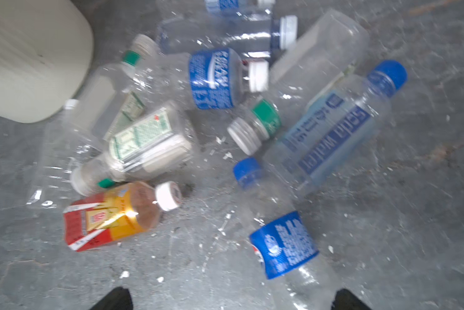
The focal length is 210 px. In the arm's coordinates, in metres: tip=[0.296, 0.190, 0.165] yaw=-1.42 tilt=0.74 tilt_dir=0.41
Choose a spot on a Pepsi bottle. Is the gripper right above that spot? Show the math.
Pepsi bottle: at (284, 245)
Where the gripper would land: (256, 263)
Offset right in the picture ≈ 0.027 m
Offset up in the picture ≈ 0.016 m
Picture right, in the arm's axes = (cos(yaw), sin(yaw)) = (cos(-1.42), sin(-1.42)) = (0.150, -0.989)
Picture up, in the arm's axes = (-sin(yaw), cos(yaw)) = (0.989, 0.150)
Move = offset right * picture right + offset up * picture up = 0.027 * (0.150, -0.989) + 0.016 * (0.989, 0.150) = (0.020, -0.024) m
New position = tip + move = (0.296, 0.190) + (0.020, -0.024) = (0.316, 0.166) m
Length of the move = sqrt(0.020^2 + (-0.024)^2) = 0.031 m
Lined up (within 0.02 m)? 0.031 >= 0.02, so no
